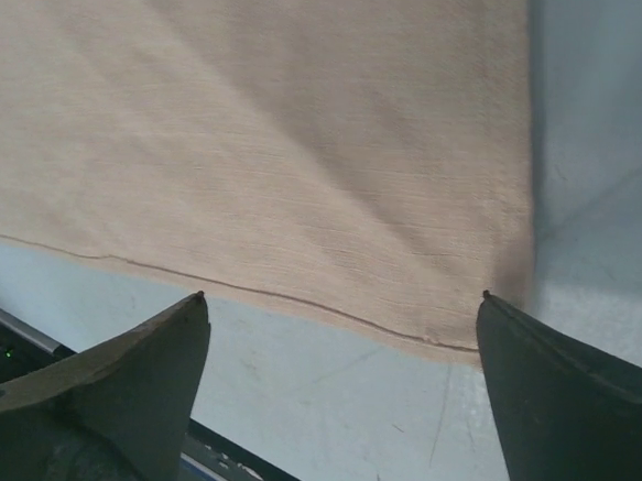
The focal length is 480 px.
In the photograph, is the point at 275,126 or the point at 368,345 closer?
the point at 275,126

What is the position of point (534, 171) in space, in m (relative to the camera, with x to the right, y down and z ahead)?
(0.059, -0.019, 0.128)

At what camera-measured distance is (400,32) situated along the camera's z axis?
0.422 feet

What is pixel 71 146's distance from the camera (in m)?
0.250

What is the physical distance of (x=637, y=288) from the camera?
12.9 centimetres

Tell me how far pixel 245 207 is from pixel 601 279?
0.136 meters

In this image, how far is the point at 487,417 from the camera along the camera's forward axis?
0.191 metres

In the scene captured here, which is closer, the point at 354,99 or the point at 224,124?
the point at 354,99

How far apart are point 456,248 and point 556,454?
0.077 meters

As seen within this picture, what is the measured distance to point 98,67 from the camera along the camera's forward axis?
8.08 inches

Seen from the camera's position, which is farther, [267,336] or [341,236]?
[267,336]

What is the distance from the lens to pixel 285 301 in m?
0.224

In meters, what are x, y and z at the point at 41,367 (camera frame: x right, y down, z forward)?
(-0.284, 0.129, 0.494)

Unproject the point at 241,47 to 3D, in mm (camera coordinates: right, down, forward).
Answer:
(-26, -64, 160)

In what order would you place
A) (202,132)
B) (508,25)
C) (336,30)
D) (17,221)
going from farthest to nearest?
(17,221) > (202,132) > (336,30) > (508,25)

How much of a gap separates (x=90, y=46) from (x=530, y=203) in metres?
0.182

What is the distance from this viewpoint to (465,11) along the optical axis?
4.61 inches

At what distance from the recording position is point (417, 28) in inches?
4.94

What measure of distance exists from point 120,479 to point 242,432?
0.860ft

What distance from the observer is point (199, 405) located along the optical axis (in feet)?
1.165

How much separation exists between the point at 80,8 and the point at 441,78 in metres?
0.149

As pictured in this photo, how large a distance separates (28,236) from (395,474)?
297 mm

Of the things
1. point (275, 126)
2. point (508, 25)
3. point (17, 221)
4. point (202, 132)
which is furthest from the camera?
point (17, 221)
